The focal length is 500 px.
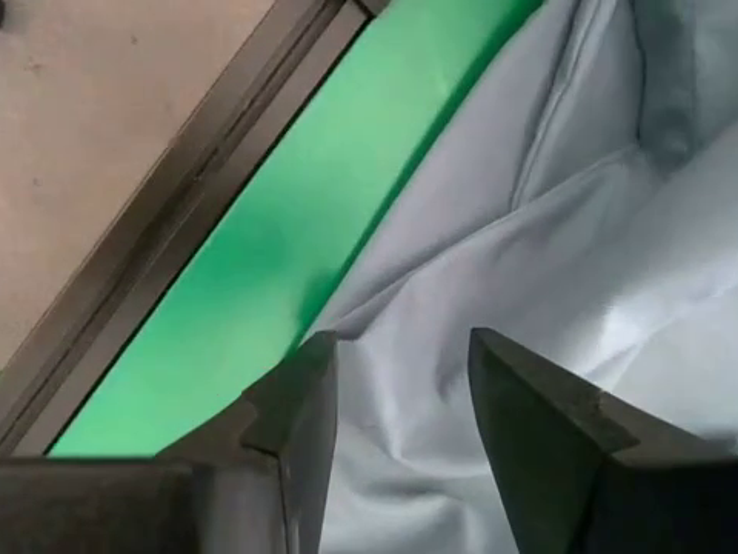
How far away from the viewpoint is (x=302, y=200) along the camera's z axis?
0.433 ft

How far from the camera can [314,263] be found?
0.452 feet

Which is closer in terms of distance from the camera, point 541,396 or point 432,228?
point 541,396

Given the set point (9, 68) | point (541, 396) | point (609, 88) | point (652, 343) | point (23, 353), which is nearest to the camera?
point (541, 396)

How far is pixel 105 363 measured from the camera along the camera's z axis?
12.4 centimetres

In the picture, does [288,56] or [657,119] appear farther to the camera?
[657,119]

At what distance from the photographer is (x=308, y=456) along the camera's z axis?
7.2 cm

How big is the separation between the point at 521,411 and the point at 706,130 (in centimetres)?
12.2

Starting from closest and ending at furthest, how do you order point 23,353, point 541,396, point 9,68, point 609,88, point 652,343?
point 541,396
point 23,353
point 609,88
point 652,343
point 9,68

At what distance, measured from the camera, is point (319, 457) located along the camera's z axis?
81 mm

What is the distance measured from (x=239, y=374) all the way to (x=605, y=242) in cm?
11.7

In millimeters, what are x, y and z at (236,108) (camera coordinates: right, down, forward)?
(-32, -41, 120)

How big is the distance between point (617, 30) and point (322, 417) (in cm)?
13.9

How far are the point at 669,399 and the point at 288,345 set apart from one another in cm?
16.2

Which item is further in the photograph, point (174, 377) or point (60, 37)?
point (60, 37)

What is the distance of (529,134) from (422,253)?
0.153 feet

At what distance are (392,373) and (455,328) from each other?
0.024 metres

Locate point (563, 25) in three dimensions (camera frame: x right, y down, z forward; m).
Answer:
(0.055, -0.071, 0.143)

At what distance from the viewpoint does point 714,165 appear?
140 millimetres

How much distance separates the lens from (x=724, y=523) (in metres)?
0.043

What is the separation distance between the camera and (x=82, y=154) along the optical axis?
32.43 inches

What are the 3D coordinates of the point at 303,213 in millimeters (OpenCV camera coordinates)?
(-17, -17, 133)

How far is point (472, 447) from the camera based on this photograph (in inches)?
6.26
